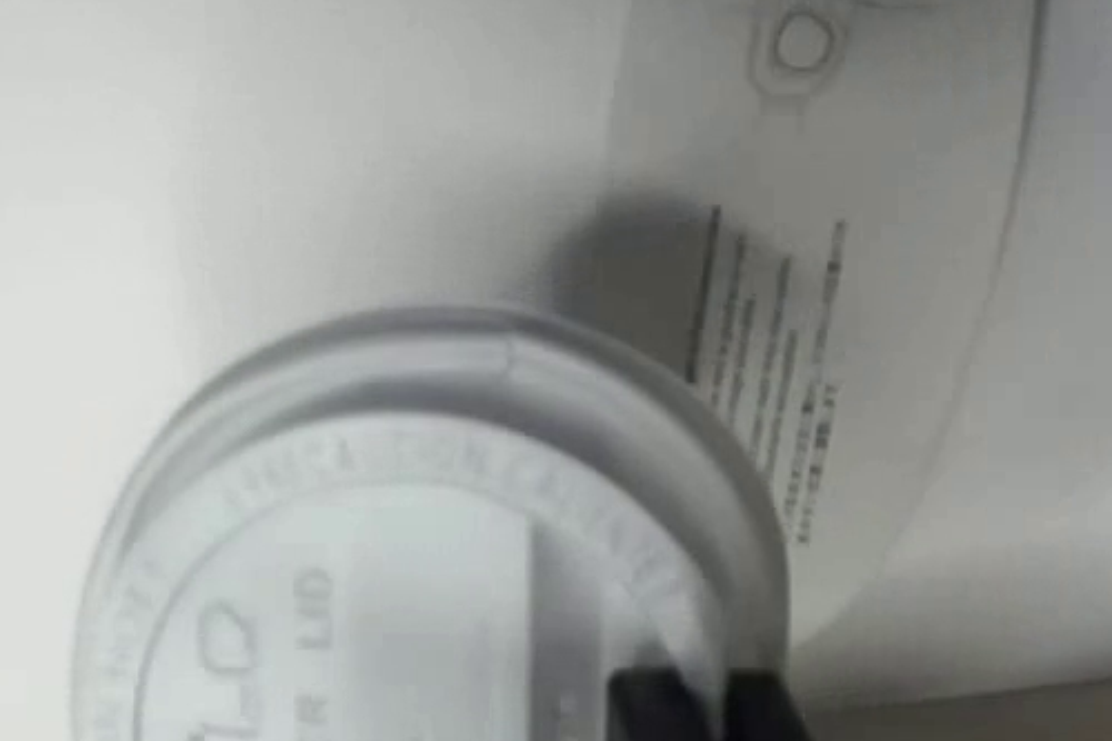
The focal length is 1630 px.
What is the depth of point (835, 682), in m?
0.281
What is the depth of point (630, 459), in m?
0.178
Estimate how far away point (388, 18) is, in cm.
25.9
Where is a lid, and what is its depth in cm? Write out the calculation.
Location: (445, 521)
Endpoints: (75, 715), (753, 477)
Size in pixels = √((753 - 75)² + (715 - 477)²) = 719 px
Real size ≈ 8.4 cm
Depth = focal length × real size / size in pixels = 1630 × 8.4 / 719 = 19.0 cm
